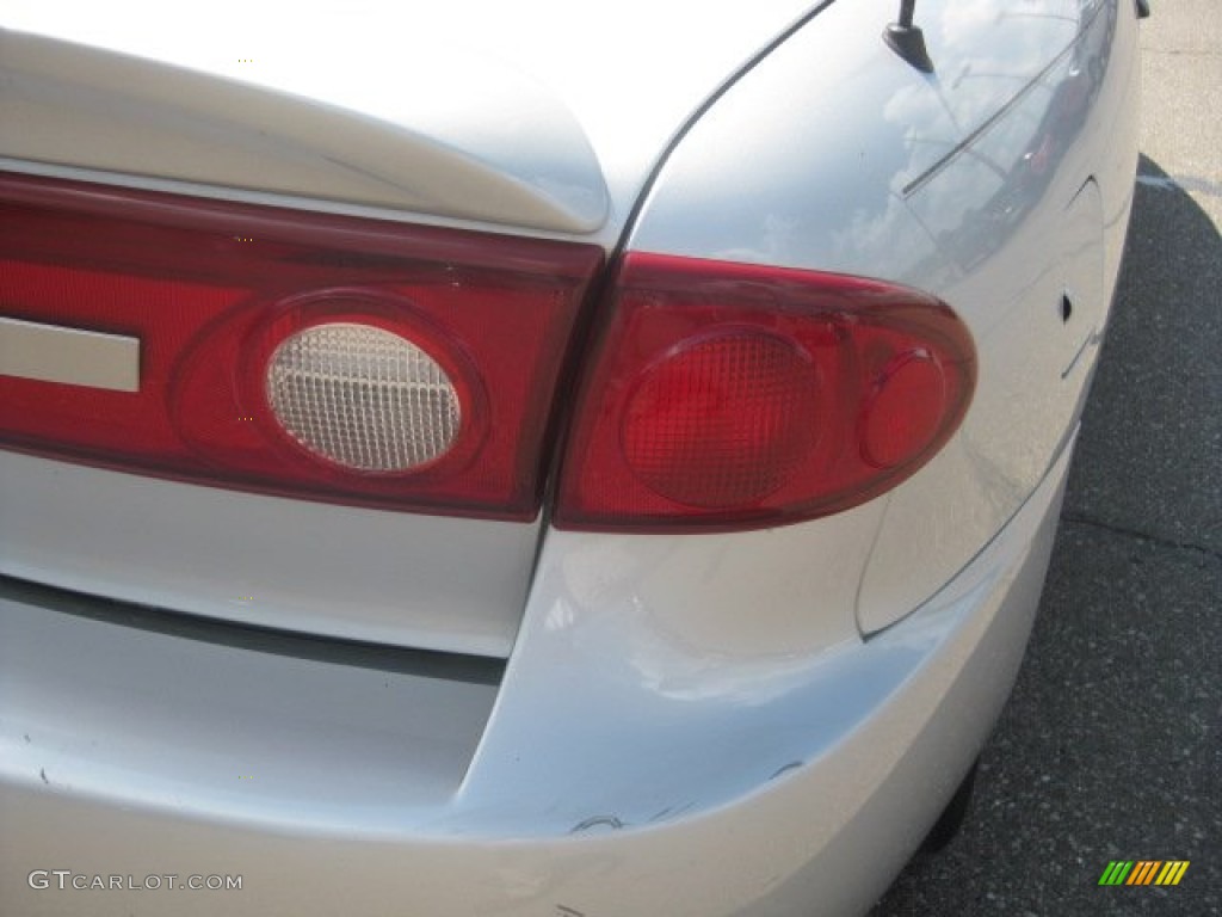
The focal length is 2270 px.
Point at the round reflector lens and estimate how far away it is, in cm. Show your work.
Pixel: (723, 418)
Opposite edges: (630, 465), (816, 374)
Apparent size = sqrt((816 - 630)^2 + (465 - 374)^2) = 207 px
Real size ≈ 13.0 cm
Distance from the camera = focal length * real size / apparent size = 2270 * 13.0 / 207 = 142.6 cm
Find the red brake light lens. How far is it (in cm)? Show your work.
Pixel: (757, 397)
Opposite edges: (569, 437), (973, 352)
Apparent size = sqrt((973 - 569)^2 + (437 - 352)^2) = 413 px
Real size ≈ 26.0 cm
Distance from the camera = focal length * real size / apparent size = 2270 * 26.0 / 413 = 142.9 cm
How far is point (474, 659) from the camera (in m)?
1.472
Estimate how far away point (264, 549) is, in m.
1.484
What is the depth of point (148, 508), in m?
1.496
